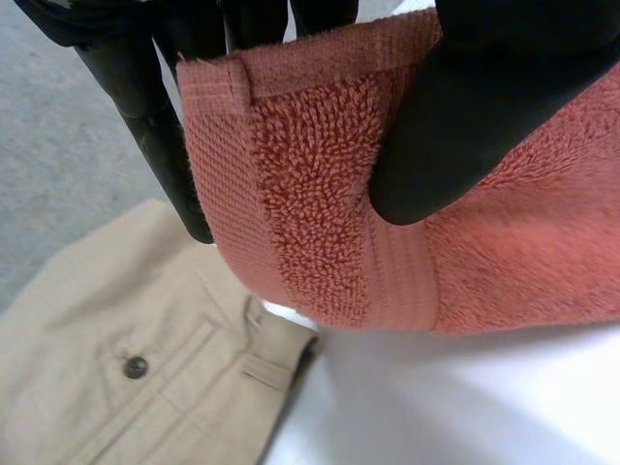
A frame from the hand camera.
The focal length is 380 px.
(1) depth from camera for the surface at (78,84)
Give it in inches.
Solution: 22.6 in
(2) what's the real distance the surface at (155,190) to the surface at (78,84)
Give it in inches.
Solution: 7.7 in
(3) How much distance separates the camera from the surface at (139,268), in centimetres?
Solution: 31.7 cm
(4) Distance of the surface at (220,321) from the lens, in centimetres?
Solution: 29.3 cm
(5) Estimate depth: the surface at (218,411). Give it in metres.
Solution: 0.251 m
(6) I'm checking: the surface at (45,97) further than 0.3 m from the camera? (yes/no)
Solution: Yes
